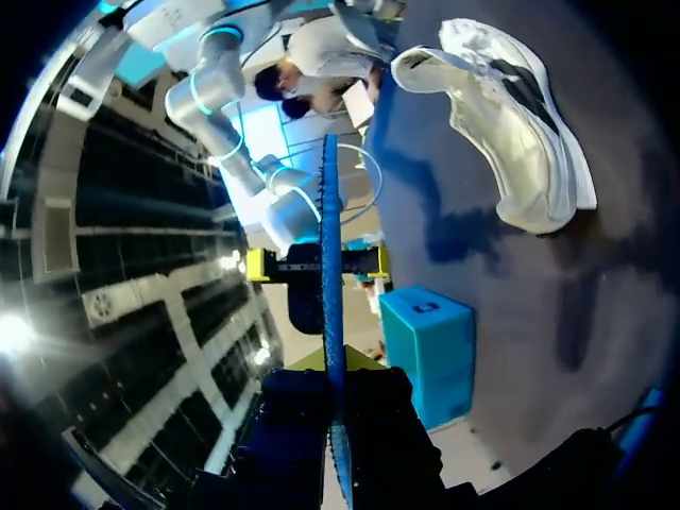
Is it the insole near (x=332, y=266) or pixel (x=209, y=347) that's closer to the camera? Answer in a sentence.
The insole near (x=332, y=266) is closer to the camera.
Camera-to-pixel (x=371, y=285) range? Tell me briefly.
About 6.3 feet from the camera.
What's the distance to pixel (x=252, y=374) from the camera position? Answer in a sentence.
It's 17.6 feet away.
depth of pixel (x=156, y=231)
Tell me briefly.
Depth: 11.1 feet.
